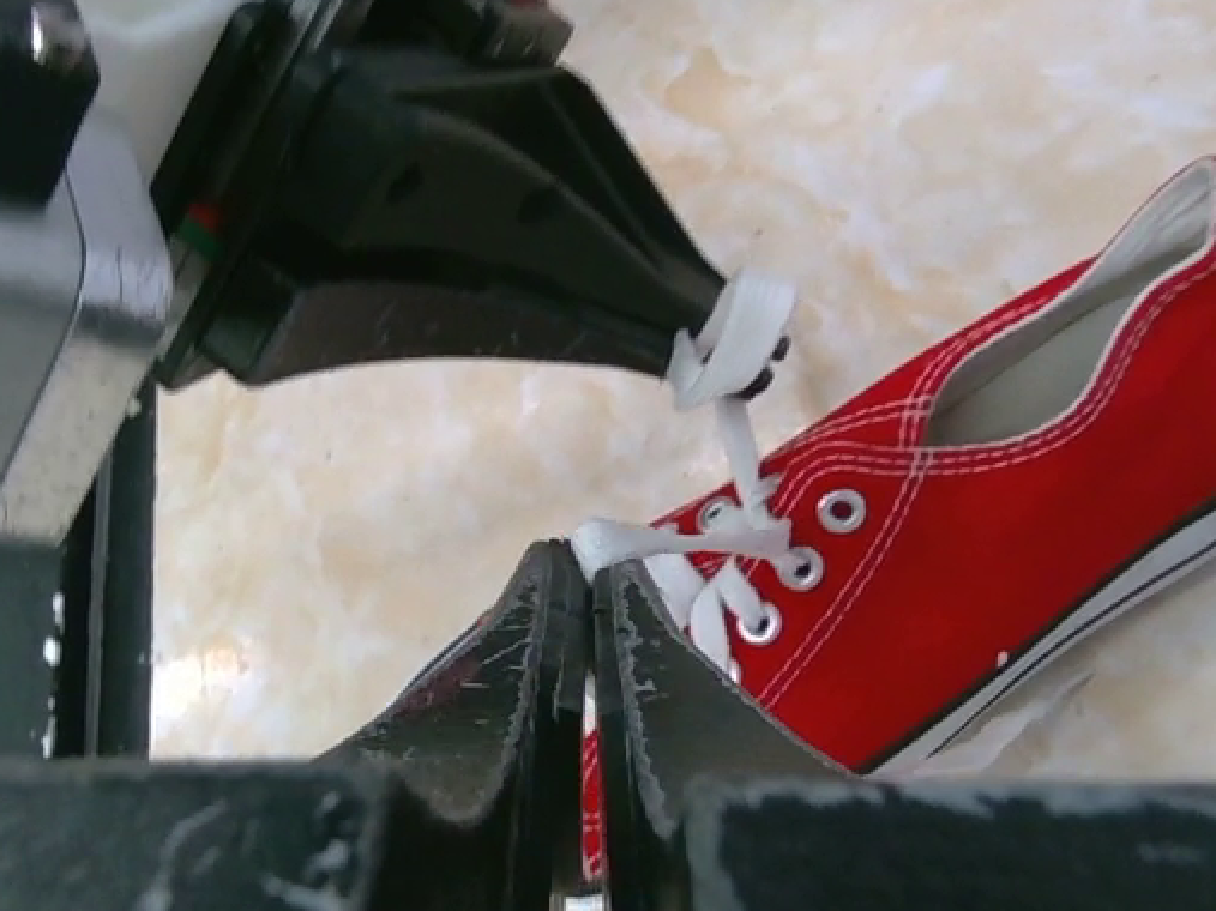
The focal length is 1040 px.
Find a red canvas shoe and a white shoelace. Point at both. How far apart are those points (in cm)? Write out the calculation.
Red canvas shoe: at (1078, 444), depth ≈ 21.0 cm
White shoelace: at (718, 365), depth ≈ 20.4 cm
Difference across the image ≈ 7.6 cm
Depth difference = 21.0 − 20.4 = 0.6 cm
Total distance = √(difference across the image² + depth difference²) = √(7.6² + 0.6²) = 7.6 cm
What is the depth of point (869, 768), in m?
0.229
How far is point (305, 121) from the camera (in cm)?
14.0
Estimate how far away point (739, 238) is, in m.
0.338
